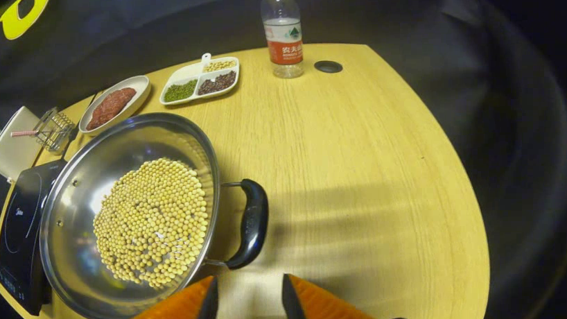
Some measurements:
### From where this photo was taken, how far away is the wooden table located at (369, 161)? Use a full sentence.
The depth of the wooden table located at (369, 161) is 27.3cm.

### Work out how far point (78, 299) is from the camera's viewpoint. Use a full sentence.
Point (78, 299) has a depth from the camera of 10.8cm.

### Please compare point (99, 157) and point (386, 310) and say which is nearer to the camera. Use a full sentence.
Looking at point (99, 157) and point (386, 310), the camera sits closer to point (386, 310).

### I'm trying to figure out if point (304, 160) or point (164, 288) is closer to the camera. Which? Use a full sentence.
Between point (304, 160) and point (164, 288), the one closer to the camera is point (164, 288).

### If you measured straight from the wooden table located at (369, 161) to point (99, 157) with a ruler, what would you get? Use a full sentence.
The segment joining the wooden table located at (369, 161) and point (99, 157) has a length of 38.3cm.

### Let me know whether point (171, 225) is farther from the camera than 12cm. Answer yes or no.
Yes.

